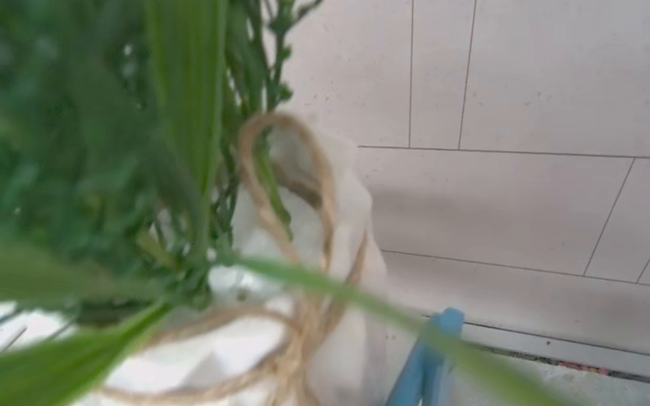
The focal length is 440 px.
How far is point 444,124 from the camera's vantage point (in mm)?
353

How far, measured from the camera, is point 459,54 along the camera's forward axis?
0.317 m

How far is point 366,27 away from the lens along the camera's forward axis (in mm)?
318

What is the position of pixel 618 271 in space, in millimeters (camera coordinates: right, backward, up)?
(241, -403, -55)

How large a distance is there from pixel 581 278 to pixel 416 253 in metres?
0.138

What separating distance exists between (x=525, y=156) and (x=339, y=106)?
14.4cm

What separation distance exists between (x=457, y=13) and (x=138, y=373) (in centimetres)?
28.7

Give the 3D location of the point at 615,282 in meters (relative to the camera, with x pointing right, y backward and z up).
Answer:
(0.243, -0.410, -0.065)

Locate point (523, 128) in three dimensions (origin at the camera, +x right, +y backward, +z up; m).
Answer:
(0.139, -0.341, 0.048)

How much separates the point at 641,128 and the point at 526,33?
0.098 meters

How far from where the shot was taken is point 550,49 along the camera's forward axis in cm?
30.2

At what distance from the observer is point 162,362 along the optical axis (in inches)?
3.18

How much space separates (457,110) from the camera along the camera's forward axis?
1.127 feet

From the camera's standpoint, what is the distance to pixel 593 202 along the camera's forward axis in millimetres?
365

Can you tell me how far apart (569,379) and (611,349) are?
0.214 feet

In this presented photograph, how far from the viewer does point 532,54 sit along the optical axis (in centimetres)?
30.7

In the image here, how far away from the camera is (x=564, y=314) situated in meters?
0.450

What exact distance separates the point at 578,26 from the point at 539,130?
2.76 inches
